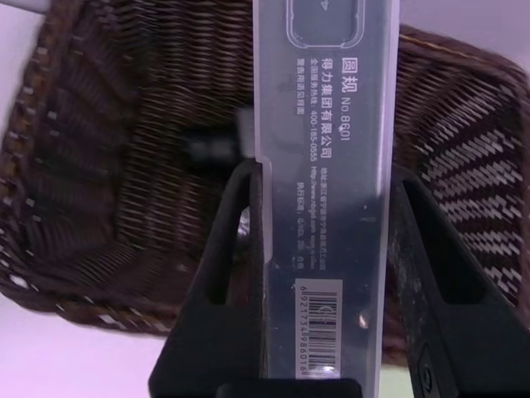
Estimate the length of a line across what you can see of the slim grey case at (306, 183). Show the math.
Real span ~ 4.0 cm
Edge pixels: (262, 183), (388, 183)
Span in the image = 388 - 262 = 126 px
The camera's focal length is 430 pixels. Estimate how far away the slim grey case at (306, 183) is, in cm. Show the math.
Depth = focal length * real span / span in the image = 430 * 4.0 / 126 = 13.7 cm
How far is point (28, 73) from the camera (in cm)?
21.8
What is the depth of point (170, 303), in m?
0.21
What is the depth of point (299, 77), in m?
0.13
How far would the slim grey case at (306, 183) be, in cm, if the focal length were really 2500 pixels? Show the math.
Depth = focal length * real span / span in the image = 2500 * 4.0 / 126 = 79.4 cm
